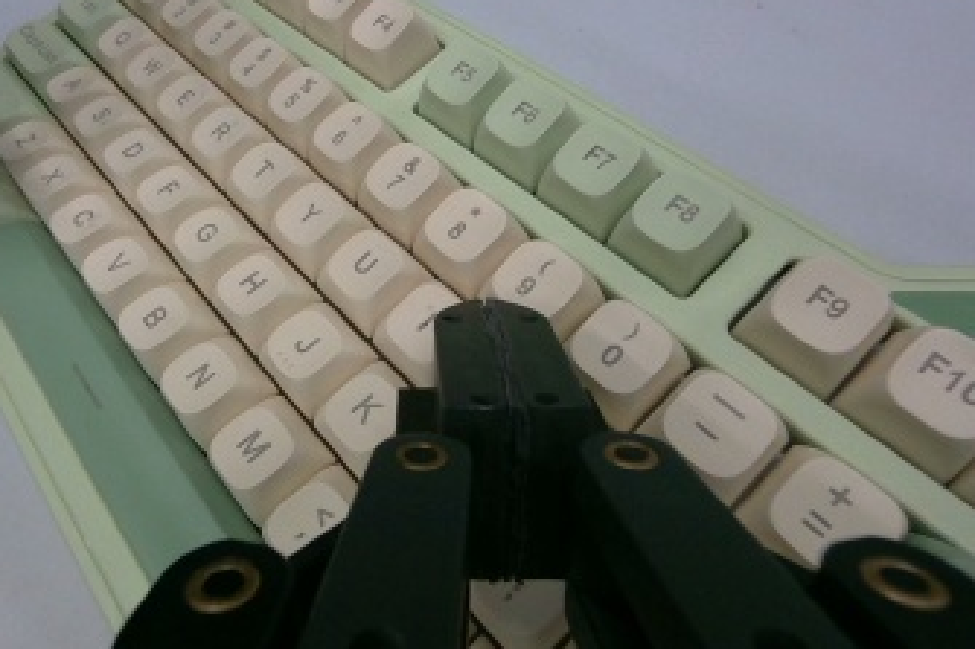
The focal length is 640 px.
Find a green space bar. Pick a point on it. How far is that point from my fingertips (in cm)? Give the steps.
Where the fingertips would meet: pixel (479, 348), depth ≈ 11.2 cm
Green space bar: pixel (176, 510), depth ≈ 11.0 cm
Forward = object depth - fingertip depth = 11.0 - 11.2 = -0.2 cm
Right of the fingertips ≈ -5.3 cm
Down from the fingertips ≈ 2.8 cm
Total distance = sqrt(forward^2 + right^2 + down^2) = sqrt((-0.2)^2 + (-5.3)^2 + 2.8^2) = 6.0 cm
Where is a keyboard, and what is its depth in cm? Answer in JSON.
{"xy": [277, 167], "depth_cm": 14.3}
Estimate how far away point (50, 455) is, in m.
0.12
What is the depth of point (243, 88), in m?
0.16
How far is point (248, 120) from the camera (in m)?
0.15
